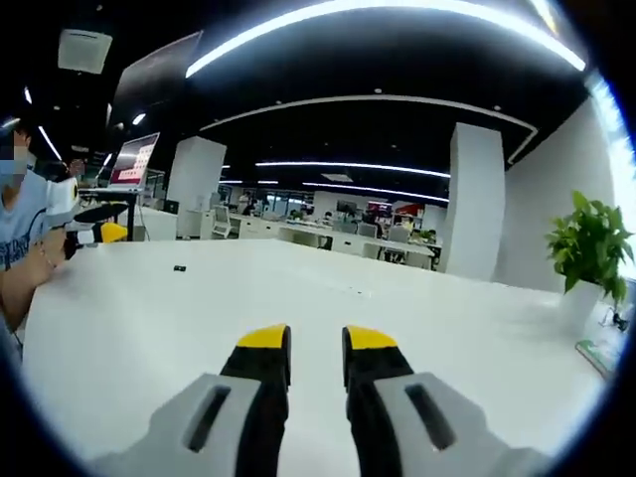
1. I need the actual distance from pixel (465, 256) to the table at (298, 298), not the on-screen one. (in centimetres) Reply in plain English.
About 226.9 centimetres, straight-line.
2. Which one is more distant from the lens: pixel (323, 384) or pixel (419, 164)? Reply in plain English.
Farther: pixel (419, 164)
3. Pixel (325, 69) — depth, in centimetres? Reply in plain English.
Maybe 172.9 centimetres.
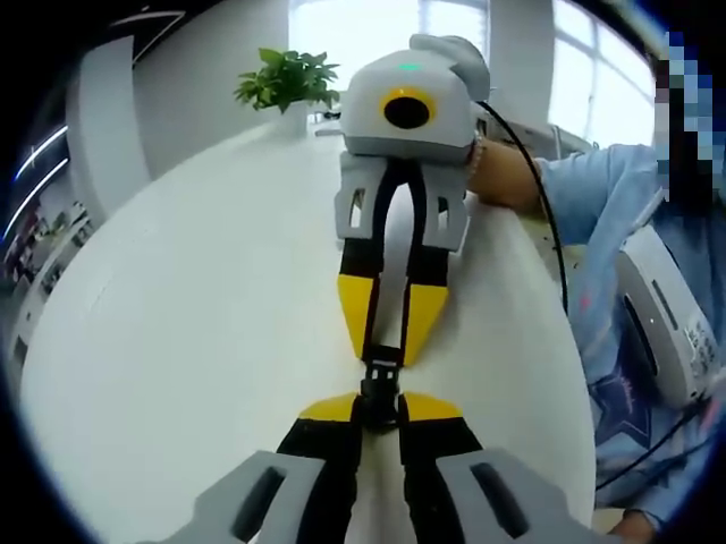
4. I need the actual distance from the black plastic buckle at (380, 384) to pixel (241, 194), not the on-screen one. (in centimetres) Reply in plain English.
About 35.4 centimetres, straight-line.
5. Which one is more distant from the lens: the white worktop at (205, 330) or the black plastic buckle at (380, 384)? Reply in plain English.
Farther: the white worktop
6. Pixel (347, 299) — depth, in centimetres? Reply in plain English.
Maybe 13.5 centimetres.
